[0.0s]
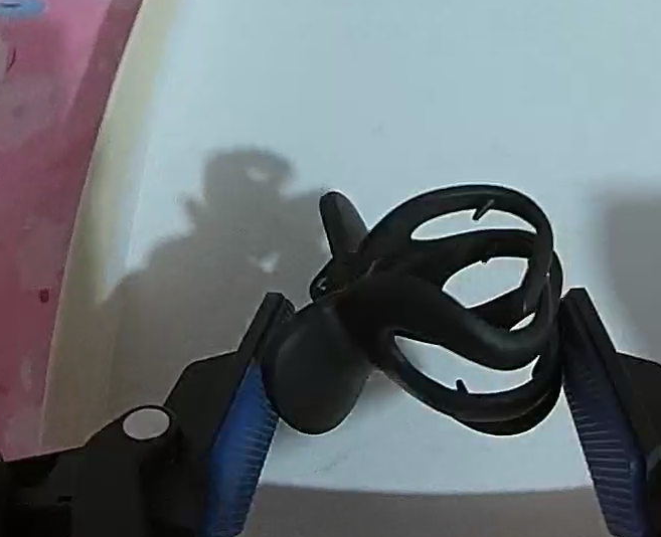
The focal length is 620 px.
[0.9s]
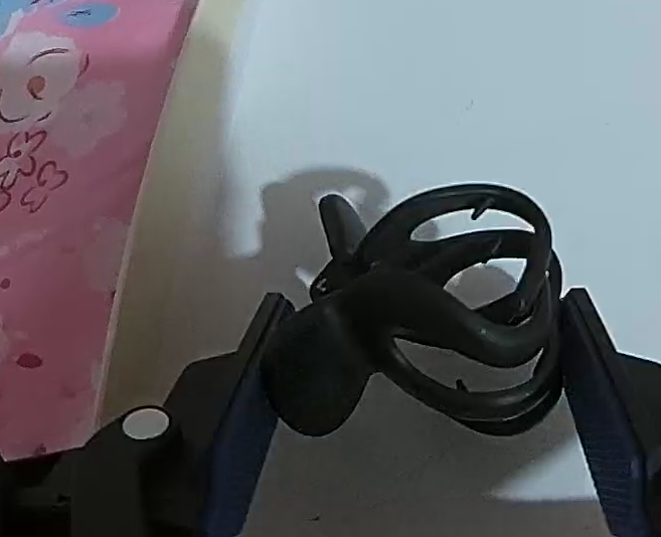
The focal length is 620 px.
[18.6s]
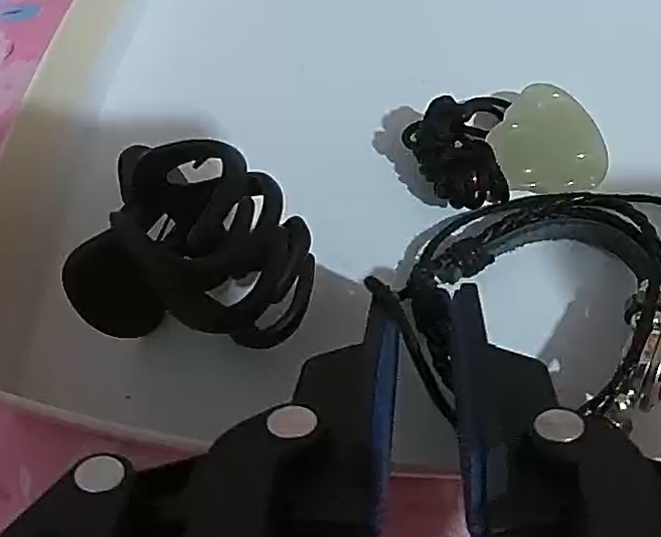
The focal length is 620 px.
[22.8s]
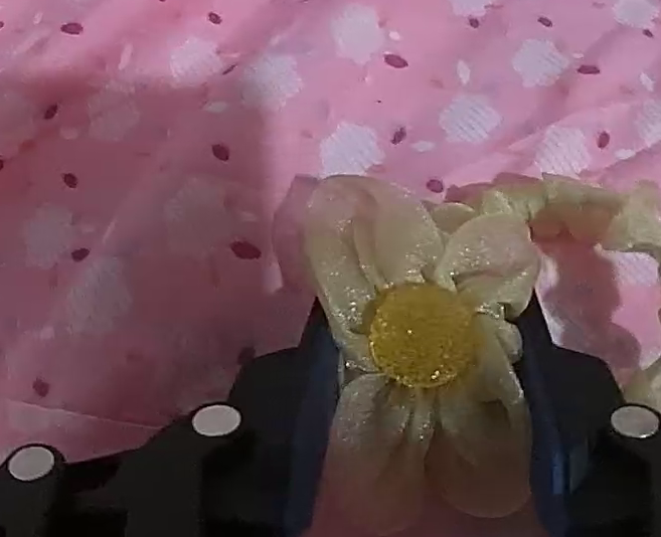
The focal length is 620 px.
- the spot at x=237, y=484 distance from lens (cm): 7.9
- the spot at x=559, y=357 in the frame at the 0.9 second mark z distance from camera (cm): 9.9
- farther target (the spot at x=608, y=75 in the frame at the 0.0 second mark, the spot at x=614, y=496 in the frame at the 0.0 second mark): spot at x=608, y=75 in the frame at the 0.0 second mark
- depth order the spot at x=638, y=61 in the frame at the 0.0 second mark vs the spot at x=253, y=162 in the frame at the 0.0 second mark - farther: spot at x=638, y=61 in the frame at the 0.0 second mark
